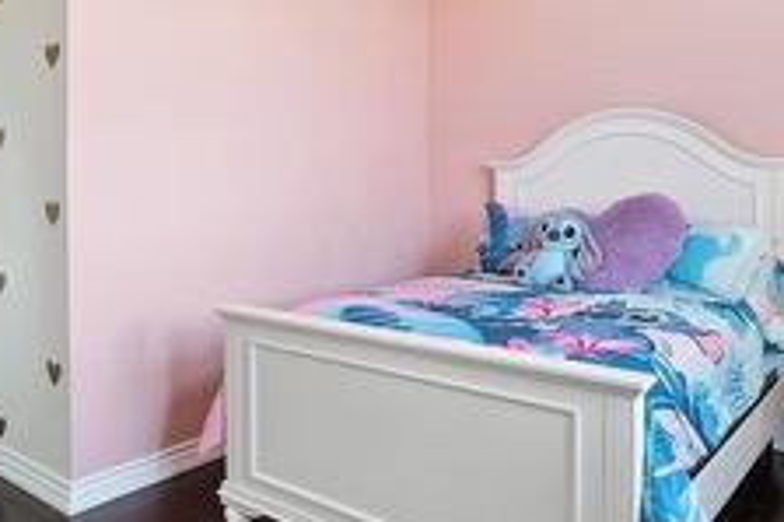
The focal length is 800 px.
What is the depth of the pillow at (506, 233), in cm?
375.2
